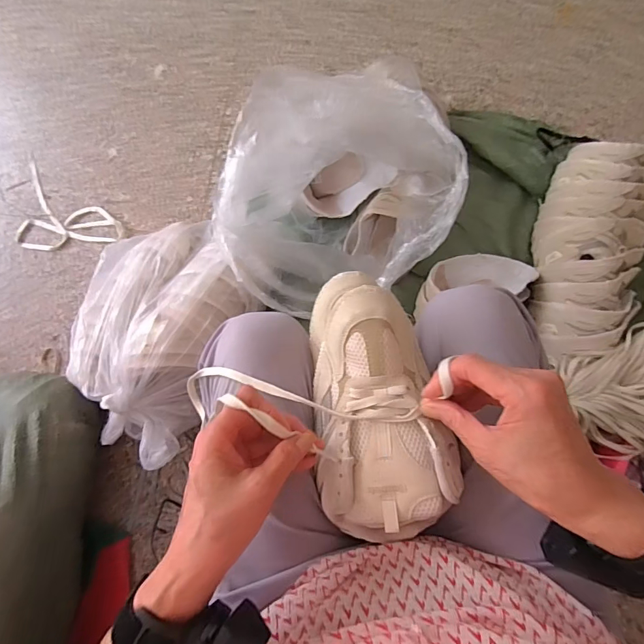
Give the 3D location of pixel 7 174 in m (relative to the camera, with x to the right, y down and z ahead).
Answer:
(-0.734, -0.345, 0.949)

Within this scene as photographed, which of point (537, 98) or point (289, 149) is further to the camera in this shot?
point (537, 98)

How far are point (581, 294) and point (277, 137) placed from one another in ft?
1.789

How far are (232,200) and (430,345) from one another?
0.345m

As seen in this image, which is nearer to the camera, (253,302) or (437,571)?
(437,571)

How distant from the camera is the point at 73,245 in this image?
0.899 m

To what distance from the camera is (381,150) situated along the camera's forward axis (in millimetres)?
641

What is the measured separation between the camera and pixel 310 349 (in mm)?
417

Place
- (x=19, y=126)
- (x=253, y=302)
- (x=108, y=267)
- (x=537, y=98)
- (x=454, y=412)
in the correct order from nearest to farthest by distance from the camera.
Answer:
(x=454, y=412), (x=253, y=302), (x=108, y=267), (x=537, y=98), (x=19, y=126)

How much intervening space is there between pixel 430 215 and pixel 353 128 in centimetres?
17.8

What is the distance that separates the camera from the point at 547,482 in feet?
0.855

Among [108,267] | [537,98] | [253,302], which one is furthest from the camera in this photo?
[537,98]

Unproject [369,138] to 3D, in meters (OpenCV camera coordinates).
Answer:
(0.074, -0.285, 0.632)

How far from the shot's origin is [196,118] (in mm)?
938

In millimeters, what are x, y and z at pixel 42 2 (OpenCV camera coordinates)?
(-712, -815, 1037)

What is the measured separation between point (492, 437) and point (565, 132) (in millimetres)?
837

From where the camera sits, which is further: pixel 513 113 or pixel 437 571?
pixel 513 113

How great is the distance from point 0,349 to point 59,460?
39.9cm

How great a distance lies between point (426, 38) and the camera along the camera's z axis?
3.005ft

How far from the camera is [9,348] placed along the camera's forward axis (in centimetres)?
86.4

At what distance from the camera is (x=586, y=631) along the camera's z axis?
11.78 inches

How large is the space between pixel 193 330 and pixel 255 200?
22.7 cm

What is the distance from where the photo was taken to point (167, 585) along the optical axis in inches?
9.90
